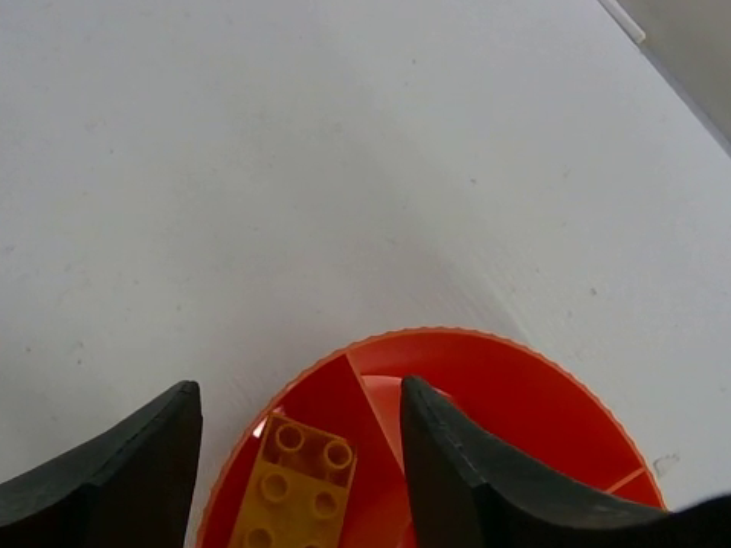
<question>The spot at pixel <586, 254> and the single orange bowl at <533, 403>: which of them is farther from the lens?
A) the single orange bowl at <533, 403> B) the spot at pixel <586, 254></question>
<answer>B</answer>
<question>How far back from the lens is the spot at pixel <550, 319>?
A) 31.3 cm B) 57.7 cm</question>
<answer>A</answer>
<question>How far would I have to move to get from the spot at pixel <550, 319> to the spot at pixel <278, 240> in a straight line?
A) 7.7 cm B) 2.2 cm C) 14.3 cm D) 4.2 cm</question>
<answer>C</answer>
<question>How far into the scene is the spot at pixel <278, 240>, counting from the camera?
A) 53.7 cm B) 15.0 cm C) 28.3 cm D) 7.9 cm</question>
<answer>C</answer>
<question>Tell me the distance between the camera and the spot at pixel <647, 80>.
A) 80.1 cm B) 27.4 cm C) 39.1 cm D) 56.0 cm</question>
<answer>C</answer>
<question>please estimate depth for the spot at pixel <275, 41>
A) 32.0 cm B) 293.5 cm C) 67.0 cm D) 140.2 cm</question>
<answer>A</answer>
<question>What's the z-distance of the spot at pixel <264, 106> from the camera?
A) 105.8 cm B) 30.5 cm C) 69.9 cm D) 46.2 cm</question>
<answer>B</answer>
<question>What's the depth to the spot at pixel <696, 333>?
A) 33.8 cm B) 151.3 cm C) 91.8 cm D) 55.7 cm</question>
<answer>A</answer>
